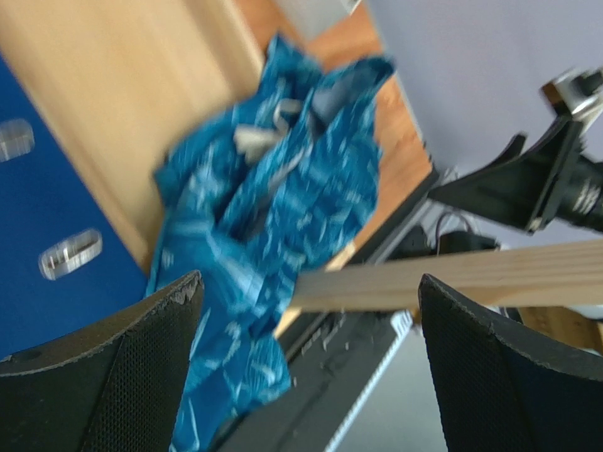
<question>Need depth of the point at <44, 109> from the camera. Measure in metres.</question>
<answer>0.343 metres</answer>
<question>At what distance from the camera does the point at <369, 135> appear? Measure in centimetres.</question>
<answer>54.3 centimetres</answer>
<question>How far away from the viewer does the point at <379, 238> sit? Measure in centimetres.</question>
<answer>64.1 centimetres</answer>
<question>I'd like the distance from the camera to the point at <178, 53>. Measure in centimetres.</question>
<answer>43.7 centimetres</answer>
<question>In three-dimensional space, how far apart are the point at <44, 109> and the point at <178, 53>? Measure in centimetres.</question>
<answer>15.3 centimetres</answer>
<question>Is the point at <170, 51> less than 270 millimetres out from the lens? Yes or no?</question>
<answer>No</answer>
